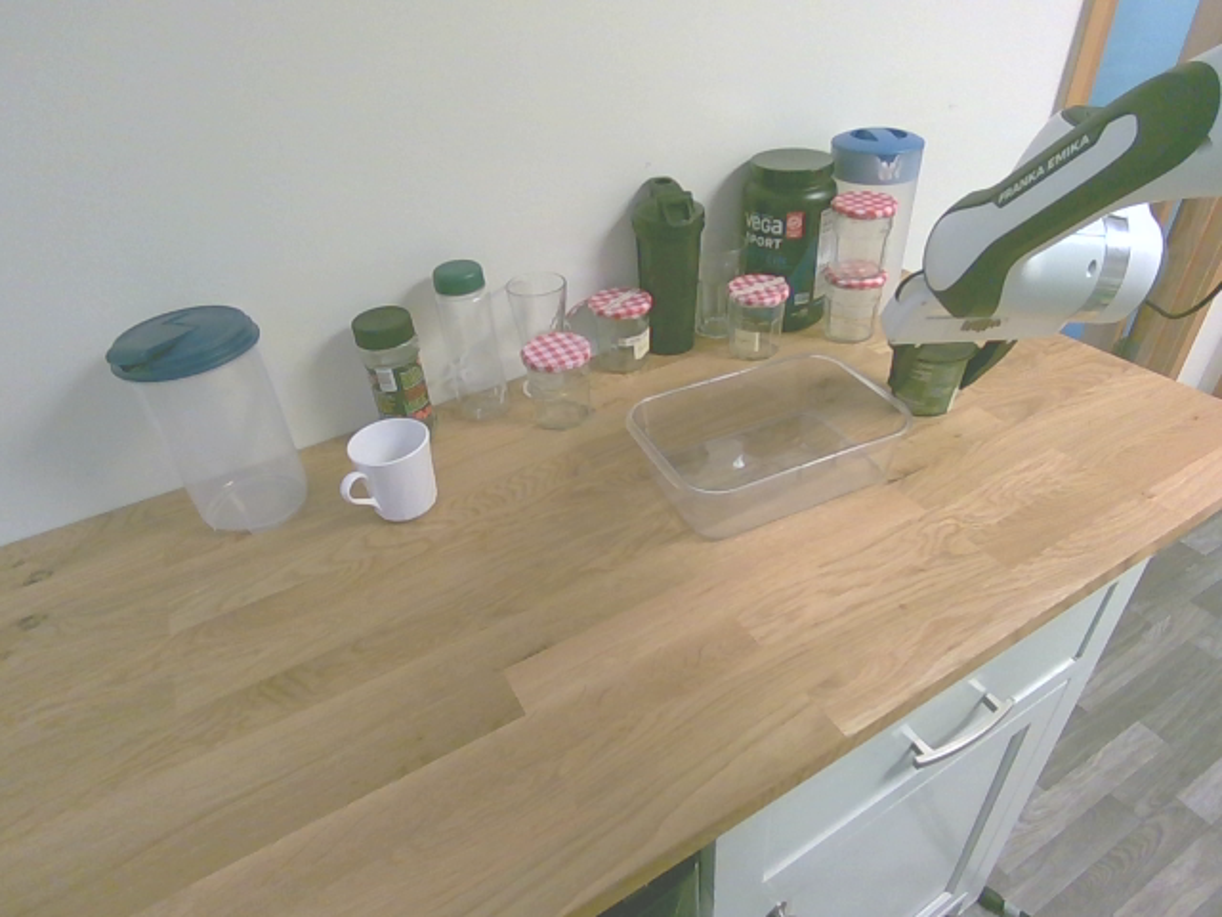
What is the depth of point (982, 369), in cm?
86.1
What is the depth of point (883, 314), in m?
0.792
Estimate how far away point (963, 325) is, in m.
0.781
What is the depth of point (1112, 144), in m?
0.461
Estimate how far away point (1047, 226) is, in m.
0.512
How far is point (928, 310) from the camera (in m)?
0.756
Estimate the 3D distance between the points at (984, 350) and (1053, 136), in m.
0.281
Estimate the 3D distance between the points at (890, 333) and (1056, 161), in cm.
28.8
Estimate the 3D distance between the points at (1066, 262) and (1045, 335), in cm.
26.1
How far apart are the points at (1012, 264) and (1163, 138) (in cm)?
13.9
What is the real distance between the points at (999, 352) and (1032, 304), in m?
0.259
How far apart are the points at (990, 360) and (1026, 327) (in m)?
0.061
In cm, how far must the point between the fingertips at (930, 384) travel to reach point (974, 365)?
5.1
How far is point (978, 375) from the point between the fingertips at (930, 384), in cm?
5.2
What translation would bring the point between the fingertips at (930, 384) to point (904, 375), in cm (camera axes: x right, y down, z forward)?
-4.7, -0.7, -4.0
